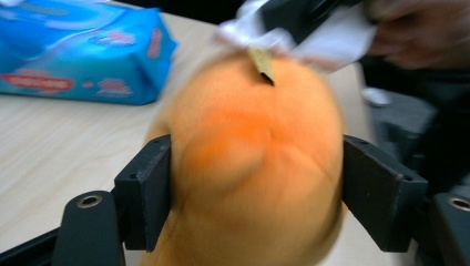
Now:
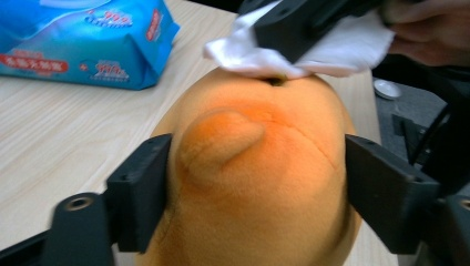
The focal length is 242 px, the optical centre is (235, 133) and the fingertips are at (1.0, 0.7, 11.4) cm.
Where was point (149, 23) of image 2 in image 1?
[150, 42]
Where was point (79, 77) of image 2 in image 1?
[82, 94]
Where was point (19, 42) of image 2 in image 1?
[24, 62]
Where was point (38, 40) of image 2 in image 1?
[43, 60]
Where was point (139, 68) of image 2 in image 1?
[141, 84]
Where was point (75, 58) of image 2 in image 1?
[80, 76]
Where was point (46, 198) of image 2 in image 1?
[54, 215]
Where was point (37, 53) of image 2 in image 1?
[42, 72]
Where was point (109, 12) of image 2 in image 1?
[113, 32]
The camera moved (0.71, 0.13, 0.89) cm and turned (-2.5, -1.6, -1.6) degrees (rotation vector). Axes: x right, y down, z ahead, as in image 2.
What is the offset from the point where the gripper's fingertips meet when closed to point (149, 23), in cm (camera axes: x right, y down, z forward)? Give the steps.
Match in image 1: (150, 42)
Lens distortion: small
With the camera's turn undone = (150, 42) rotated by (2.5, 1.6, 1.6) degrees = (159, 28)
Shift in x = 159 - 149 = 10 px
Pixels from centre = 159 - 235 = -76 px
Depth = (focal length * move right - pixels from centre * move ahead) / shift = (242 * 0.71 - (-76) * 0.89) / 10 = (171.82 - (-67.64)) / 10 = 239.46 / 10 = 23.9 cm
Right of the camera = (x - centre x) * depth / focal length = (149 - 235) * 23.9 / 242 = -8.5 cm
Down from the camera = (y - centre y) * depth / focal length = (23 - 133) * 23.9 / 242 = -10.9 cm
Offset = (right, down, depth) - fingertips = (-8.5, -10.9, 23.9) - (1.0, 0.7, 11.4) = (-9.5, -11.6, 12.5) cm
Would the fingertips close on that exact spot? no
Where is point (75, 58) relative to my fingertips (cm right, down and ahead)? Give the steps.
Match in image 1: (80, 76)
Lens distortion: small
With the camera's turn undone = (80, 76) rotated by (2.5, 1.6, 1.6) degrees = (89, 62)
Shift in x = 89 - 75 = 14 px
Pixels from centre = 89 - 235 = -146 px
Depth = (focal length * move right - pixels from centre * move ahead) / shift = (242 * 0.71 - (-146) * 0.89) / 14 = (171.82 - (-129.94)) / 14 = 301.76 / 14 = 21.6 cm
Right of the camera: about -14.4 cm
Down from the camera: about -6.8 cm
Offset = (right, down, depth) - fingertips = (-14.4, -6.8, 21.6) - (1.0, 0.7, 11.4) = (-15.4, -7.5, 10.2) cm
Would the fingertips close on that exact spot? no
